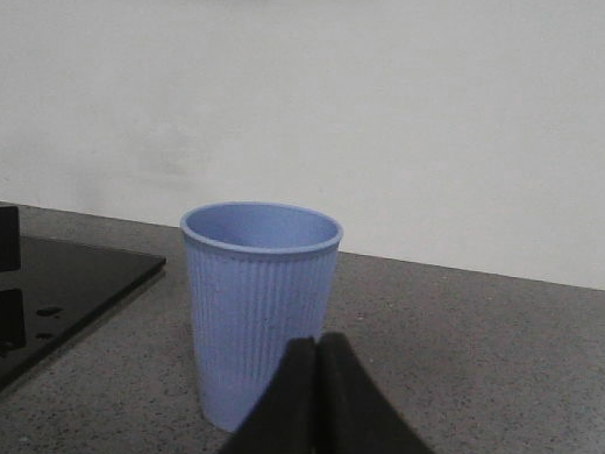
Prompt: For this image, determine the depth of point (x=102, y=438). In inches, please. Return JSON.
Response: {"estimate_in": 11.4}

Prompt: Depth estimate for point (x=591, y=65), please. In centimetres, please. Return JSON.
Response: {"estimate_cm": 50.1}

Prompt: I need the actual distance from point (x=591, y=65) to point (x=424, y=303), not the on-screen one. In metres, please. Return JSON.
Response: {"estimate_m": 0.260}

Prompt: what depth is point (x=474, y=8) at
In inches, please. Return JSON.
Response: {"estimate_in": 20.1}

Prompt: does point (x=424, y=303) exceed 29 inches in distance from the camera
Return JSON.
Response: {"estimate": false}

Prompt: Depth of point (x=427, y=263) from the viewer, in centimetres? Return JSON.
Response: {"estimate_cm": 57.9}

